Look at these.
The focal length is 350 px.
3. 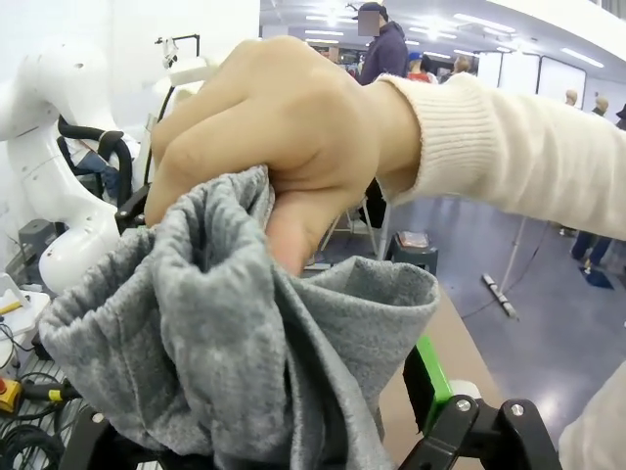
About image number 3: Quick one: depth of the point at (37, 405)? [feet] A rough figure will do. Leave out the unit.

2

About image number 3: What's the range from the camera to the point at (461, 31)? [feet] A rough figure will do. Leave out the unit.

16

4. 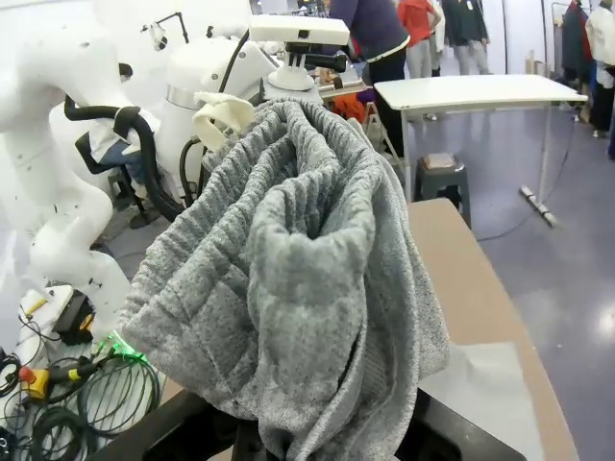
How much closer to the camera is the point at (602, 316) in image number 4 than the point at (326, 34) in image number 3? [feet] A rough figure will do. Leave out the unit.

15

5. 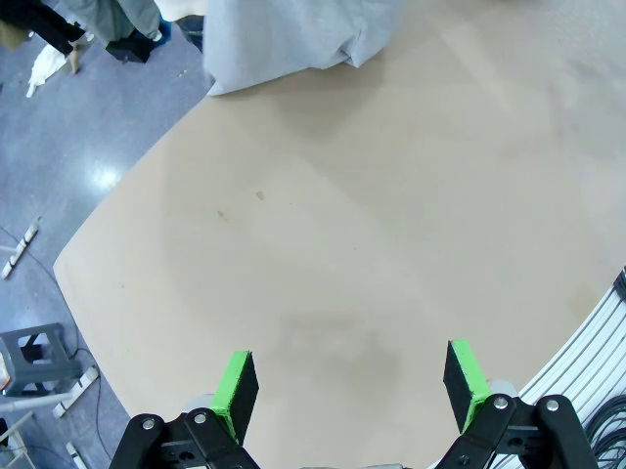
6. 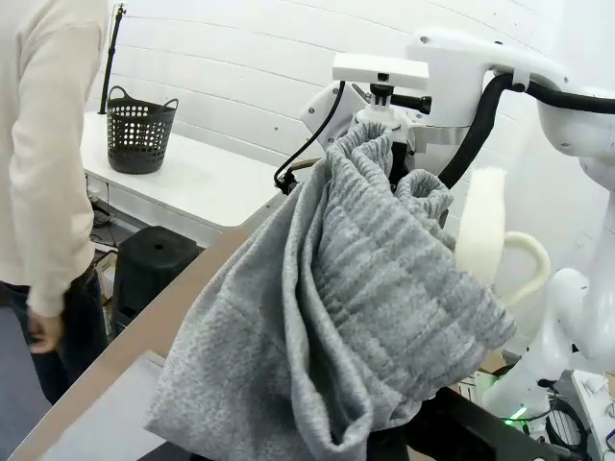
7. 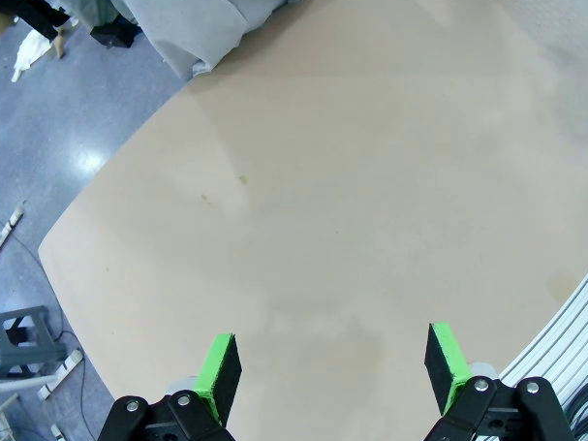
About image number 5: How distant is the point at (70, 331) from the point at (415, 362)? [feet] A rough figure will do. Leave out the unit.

6

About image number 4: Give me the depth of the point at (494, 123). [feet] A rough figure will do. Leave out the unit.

11

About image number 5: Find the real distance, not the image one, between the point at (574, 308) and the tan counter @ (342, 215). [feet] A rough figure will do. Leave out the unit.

1

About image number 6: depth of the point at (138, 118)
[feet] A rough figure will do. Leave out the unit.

3

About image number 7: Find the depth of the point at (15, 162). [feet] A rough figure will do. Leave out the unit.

6

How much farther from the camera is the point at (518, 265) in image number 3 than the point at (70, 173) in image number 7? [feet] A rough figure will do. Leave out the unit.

4

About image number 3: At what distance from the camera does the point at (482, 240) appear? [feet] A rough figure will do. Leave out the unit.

10

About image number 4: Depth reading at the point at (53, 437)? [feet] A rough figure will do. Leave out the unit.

2

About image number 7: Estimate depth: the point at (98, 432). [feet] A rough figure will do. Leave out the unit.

4

